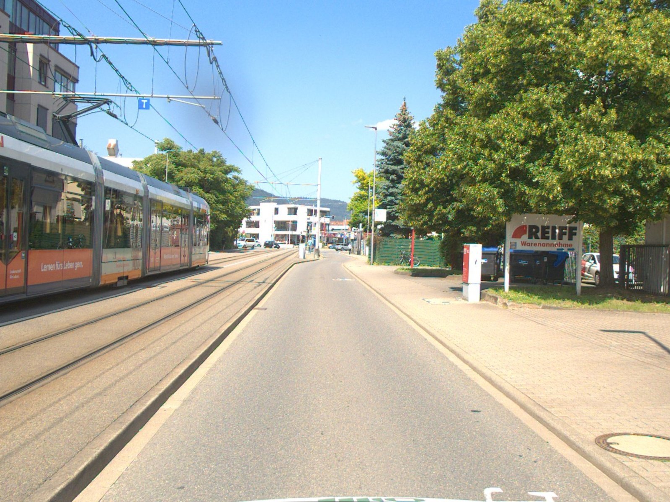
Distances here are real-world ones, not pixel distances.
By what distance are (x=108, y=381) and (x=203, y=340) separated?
307cm

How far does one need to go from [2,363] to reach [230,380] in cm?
245

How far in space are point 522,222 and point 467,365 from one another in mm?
11407

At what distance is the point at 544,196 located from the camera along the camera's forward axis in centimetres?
1661

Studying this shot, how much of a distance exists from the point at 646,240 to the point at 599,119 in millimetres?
7291

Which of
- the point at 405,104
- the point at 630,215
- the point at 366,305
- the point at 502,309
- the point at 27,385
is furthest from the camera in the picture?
the point at 405,104

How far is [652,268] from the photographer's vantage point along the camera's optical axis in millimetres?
21141

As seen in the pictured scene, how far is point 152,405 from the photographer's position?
19.7 feet

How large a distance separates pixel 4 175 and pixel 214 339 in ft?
15.1

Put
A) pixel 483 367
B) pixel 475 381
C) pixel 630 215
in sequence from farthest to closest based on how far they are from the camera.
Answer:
pixel 630 215, pixel 483 367, pixel 475 381

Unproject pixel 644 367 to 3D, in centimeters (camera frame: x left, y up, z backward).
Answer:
(-390, -140, -853)

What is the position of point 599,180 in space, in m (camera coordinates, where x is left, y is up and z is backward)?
(-6.12, 1.55, -15.66)

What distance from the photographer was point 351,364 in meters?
8.76

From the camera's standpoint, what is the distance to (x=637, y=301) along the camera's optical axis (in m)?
18.0

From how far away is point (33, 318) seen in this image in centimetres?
1118

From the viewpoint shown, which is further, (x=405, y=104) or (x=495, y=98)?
(x=405, y=104)

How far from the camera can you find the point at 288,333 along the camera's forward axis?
38.3ft

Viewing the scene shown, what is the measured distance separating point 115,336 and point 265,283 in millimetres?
13710

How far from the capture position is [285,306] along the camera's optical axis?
16704 mm

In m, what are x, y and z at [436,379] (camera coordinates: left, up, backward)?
(-1.20, -1.44, -7.99)

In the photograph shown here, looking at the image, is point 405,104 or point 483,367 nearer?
point 483,367

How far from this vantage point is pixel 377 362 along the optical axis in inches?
353
